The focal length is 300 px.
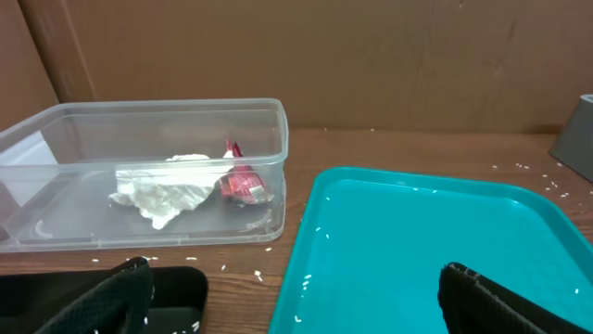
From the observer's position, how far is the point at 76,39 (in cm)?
54.5

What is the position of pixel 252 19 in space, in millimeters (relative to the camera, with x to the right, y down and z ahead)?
(-78, -254, 515)

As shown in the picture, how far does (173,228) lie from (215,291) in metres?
0.097

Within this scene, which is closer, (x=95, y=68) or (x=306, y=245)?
(x=306, y=245)

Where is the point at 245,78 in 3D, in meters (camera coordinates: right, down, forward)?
(-0.100, -0.169, 0.569)

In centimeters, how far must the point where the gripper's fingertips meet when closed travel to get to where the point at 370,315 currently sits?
19.8

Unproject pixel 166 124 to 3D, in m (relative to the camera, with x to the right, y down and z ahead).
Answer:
(-0.193, -0.063, 0.439)

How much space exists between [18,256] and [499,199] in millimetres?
574

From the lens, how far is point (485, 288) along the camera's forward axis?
0.246 feet

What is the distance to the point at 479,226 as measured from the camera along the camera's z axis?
35.8cm

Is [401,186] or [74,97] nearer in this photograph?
[401,186]

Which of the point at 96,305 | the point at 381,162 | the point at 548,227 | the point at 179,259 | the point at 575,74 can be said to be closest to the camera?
the point at 96,305

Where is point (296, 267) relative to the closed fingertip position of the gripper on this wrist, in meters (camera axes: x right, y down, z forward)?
(-0.001, 0.064, 0.199)

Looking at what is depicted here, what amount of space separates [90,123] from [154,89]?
7.10 inches

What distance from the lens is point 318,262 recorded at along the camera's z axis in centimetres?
31.0

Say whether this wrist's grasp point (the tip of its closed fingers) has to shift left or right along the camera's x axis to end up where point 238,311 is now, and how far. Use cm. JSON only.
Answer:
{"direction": "left", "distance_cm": 5.1}

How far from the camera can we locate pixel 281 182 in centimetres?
31.3

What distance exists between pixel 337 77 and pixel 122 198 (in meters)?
0.409

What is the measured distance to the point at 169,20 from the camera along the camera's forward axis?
1.713 feet

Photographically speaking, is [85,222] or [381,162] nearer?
[85,222]

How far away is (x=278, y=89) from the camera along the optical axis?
57.9cm

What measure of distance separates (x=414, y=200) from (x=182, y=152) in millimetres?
351

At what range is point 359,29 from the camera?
517mm

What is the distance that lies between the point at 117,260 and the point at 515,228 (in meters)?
0.450

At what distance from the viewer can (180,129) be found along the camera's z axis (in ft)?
1.463

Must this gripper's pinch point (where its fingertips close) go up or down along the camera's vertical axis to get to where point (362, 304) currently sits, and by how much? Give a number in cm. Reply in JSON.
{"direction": "down", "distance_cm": 8.8}

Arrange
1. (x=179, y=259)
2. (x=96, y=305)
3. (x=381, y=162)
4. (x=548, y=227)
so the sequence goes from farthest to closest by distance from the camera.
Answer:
(x=381, y=162) > (x=548, y=227) > (x=179, y=259) > (x=96, y=305)
